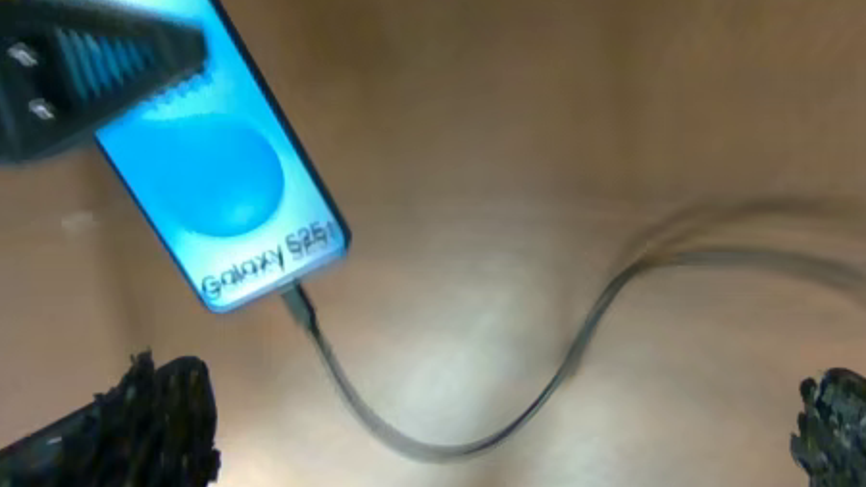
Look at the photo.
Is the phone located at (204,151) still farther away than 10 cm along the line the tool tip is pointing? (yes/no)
Yes.

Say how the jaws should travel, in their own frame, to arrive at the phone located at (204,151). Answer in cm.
Left 13.2 cm, then down 3.1 cm, then forward 16.6 cm.

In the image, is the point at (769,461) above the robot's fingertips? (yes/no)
No.

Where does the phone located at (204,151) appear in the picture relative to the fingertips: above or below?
Above.

